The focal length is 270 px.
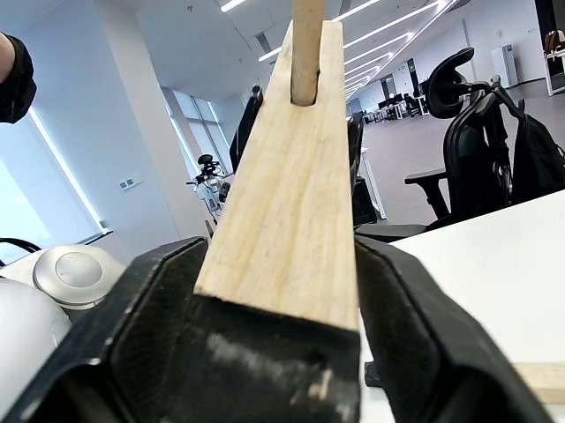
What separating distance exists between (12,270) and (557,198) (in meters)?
0.885

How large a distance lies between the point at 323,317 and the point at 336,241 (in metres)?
0.025

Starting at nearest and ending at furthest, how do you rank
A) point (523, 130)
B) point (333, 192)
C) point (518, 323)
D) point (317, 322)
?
point (317, 322), point (333, 192), point (518, 323), point (523, 130)

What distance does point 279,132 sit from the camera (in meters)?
0.108

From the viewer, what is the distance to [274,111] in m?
0.115

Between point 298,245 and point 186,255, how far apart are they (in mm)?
34

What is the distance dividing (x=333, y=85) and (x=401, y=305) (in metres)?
0.108

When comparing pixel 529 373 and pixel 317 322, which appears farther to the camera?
pixel 529 373

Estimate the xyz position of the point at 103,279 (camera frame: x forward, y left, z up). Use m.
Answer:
(0.253, 0.165, -0.049)

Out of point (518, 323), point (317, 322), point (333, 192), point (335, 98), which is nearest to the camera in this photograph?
point (317, 322)

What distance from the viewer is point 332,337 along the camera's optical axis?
0.207 feet

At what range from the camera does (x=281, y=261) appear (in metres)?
0.077

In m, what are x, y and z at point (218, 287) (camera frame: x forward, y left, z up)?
(0.071, 0.016, -0.016)

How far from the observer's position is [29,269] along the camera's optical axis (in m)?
0.223

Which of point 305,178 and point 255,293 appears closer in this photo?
point 255,293

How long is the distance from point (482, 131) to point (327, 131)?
0.871 m

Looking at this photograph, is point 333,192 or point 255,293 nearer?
point 255,293

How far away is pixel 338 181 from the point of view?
9.5 centimetres

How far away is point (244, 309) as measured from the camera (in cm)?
6.8

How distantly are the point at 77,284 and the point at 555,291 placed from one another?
57.0cm

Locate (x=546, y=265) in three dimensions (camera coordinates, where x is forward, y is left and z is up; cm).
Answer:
(40.9, -41.1, -5.8)

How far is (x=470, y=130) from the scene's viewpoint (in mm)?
736

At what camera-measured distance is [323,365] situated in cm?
6.1
